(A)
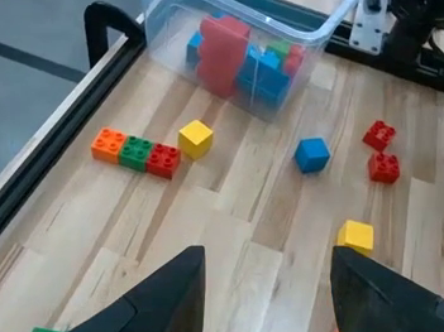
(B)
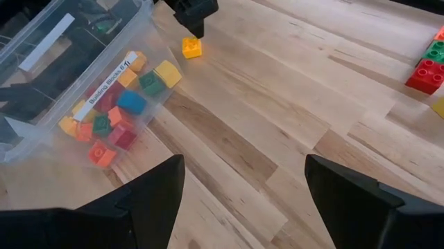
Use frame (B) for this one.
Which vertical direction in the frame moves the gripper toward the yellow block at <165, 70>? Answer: Up
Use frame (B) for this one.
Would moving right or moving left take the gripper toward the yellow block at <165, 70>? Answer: Left
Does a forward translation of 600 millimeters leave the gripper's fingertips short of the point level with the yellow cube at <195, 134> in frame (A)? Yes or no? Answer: No
